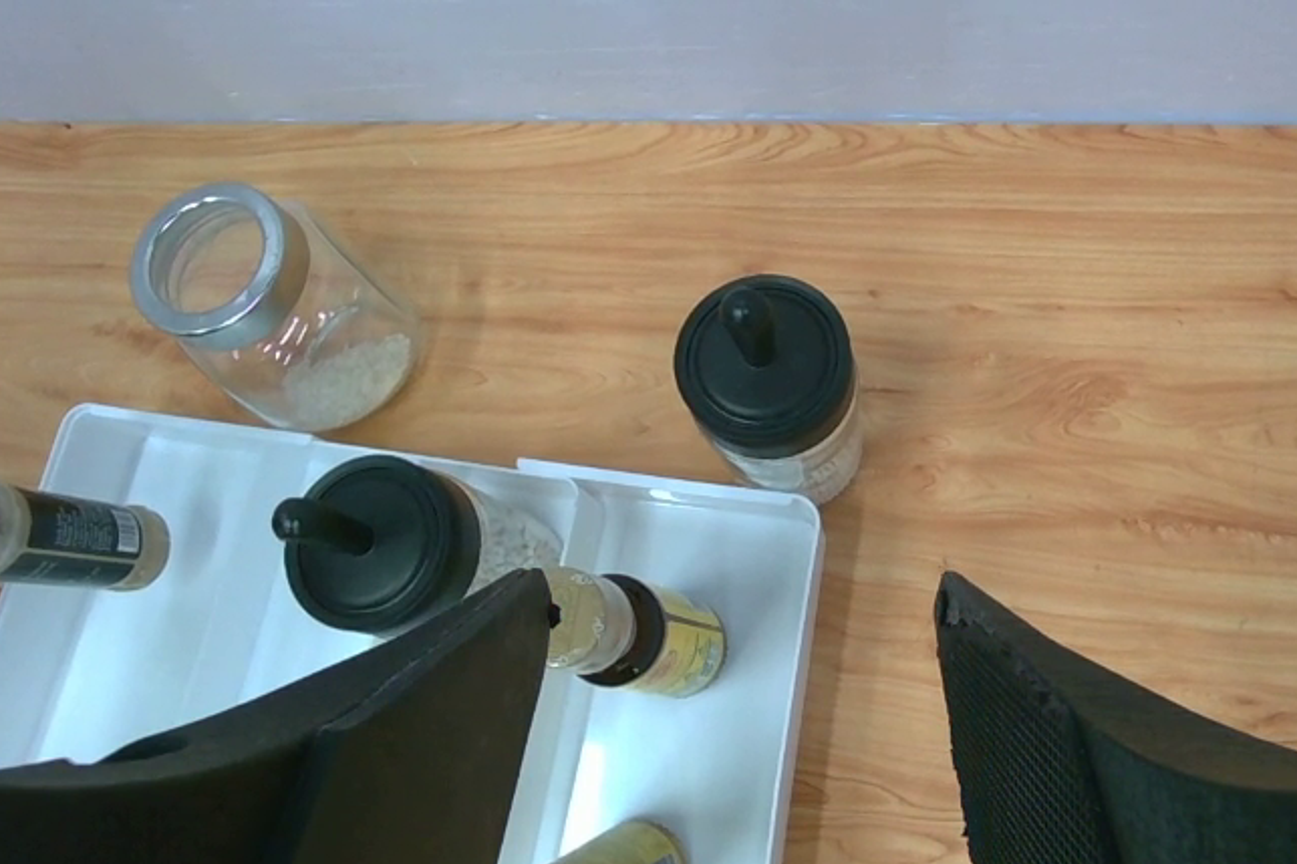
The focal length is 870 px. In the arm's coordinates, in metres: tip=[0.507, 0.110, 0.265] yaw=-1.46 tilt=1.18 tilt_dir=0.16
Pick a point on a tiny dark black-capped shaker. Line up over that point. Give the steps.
Tiny dark black-capped shaker: at (766, 373)
Where the gripper would land: (827, 692)
Error right in the image ≈ -0.011 m
Error up in the image ≈ 0.098 m
Image right, in the arm's axes = (cos(yaw), sin(yaw)) = (cos(-1.46), sin(-1.46)) = (0.111, -0.994)
Image up, in the arm's axes = (-sin(yaw), cos(yaw)) = (0.994, 0.111)
Move = error right * image right + error up * image up = -0.011 * (0.111, -0.994) + 0.098 * (0.994, 0.111) = (0.096, 0.022) m
Goal = tip + move = (0.507, 0.110) + (0.096, 0.022) = (0.603, 0.132) m
Length of the move = sqrt(0.096^2 + 0.022^2) = 0.098 m
Lined up before moving (within 0.02 m)? 0.098 >= 0.02, so no
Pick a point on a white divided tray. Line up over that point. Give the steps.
White divided tray: at (107, 665)
Where the gripper would land: (827, 692)
Error right in the image ≈ -0.351 m
Error up in the image ≈ 0.016 m
Image right, in the arm's axes = (cos(yaw), sin(yaw)) = (cos(-1.46), sin(-1.46)) = (0.111, -0.994)
Image up, in the arm's axes = (-sin(yaw), cos(yaw)) = (0.994, 0.111)
Move = error right * image right + error up * image up = -0.351 * (0.111, -0.994) + 0.016 * (0.994, 0.111) = (-0.023, 0.351) m
Goal = tip + move = (0.507, 0.110) + (-0.023, 0.351) = (0.484, 0.461) m
Length of the move = sqrt((-0.023)^2 + 0.351^2) = 0.352 m
Lined up before moving (within 0.02 m)? 0.352 >= 0.02, so no
